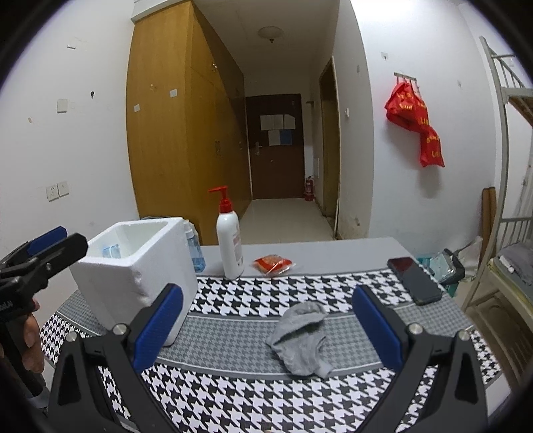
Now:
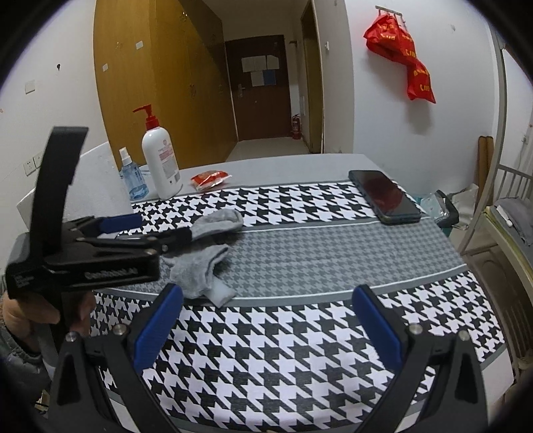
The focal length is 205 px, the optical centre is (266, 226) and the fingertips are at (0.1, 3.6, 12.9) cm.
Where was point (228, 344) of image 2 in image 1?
[336, 401]
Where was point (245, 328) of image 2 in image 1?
[345, 389]
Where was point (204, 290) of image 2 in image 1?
[316, 369]
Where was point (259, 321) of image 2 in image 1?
[353, 383]
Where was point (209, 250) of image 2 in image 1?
[312, 339]
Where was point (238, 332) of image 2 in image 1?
[341, 392]
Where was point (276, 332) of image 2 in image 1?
[366, 388]
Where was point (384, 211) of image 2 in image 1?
[417, 294]
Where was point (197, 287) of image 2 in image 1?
[308, 366]
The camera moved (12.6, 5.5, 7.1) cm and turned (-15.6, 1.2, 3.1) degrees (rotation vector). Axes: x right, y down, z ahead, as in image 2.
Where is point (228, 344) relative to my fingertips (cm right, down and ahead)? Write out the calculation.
In image 1: (336, 401)
Lens distortion: too large to triangulate
Estimated depth ≈ 15.4 cm
Right of the camera ≈ -3.4 cm
Down from the camera ≈ 10.2 cm
Offset = (right, down, depth) − fingertips = (-3.4, 10.2, 15.4) − (0.1, 3.6, 12.9) = (-3.5, 6.6, 2.5) cm
Would the fingertips close on that exact spot? no
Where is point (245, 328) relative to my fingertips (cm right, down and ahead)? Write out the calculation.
In image 1: (345, 389)
Lens distortion: too large to triangulate
Estimated depth ≈ 16.6 cm
Right of the camera ≈ -2.0 cm
Down from the camera ≈ 9.1 cm
Offset = (right, down, depth) − fingertips = (-2.0, 9.1, 16.6) − (0.1, 3.6, 12.9) = (-2.1, 5.5, 3.7) cm
Would the fingertips close on that exact spot? no
